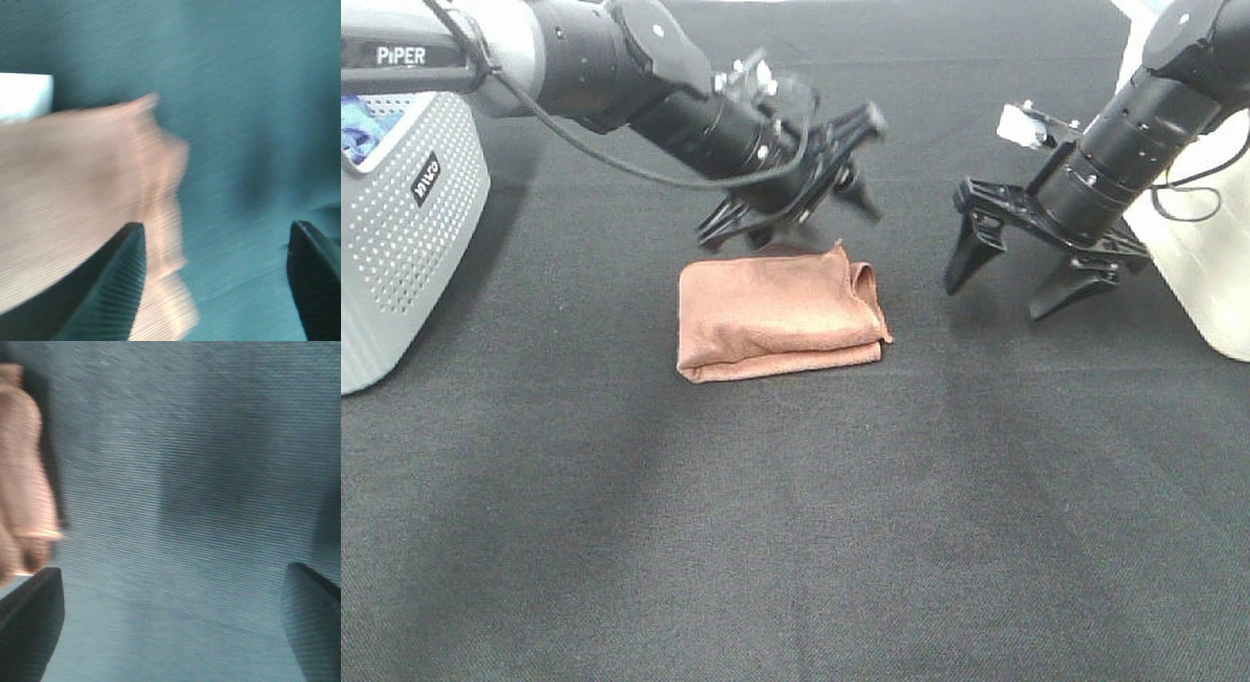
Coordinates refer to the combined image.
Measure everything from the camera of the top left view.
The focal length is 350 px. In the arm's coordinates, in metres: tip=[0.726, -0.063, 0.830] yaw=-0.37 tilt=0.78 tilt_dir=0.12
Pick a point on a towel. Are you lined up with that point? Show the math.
Towel: pixel (69, 199)
Going straight down, the gripper lands at: (96, 207)
Gap right in the image ≈ -0.014 m
Gap up in the image ≈ 0.005 m
Image right, in the arm's axes = (cos(yaw), sin(yaw)) = (cos(-0.37), sin(-0.37)) = (0.932, -0.362)
Image up, in the arm's axes = (-sin(yaw), cos(yaw)) = (0.362, 0.932)
Move = gap right × image right + gap up × image up = -0.014 × (0.932, -0.362) + 0.005 × (0.362, 0.932) = (-0.011, 0.010) m
Goal = tip + move = (0.726, -0.063) + (-0.011, 0.010) = (0.715, -0.053) m
Length of the move = √((-0.011)² + 0.010²) = 0.015 m
Lined up (within 0.02 m)? 0.015 < 0.02, so yes
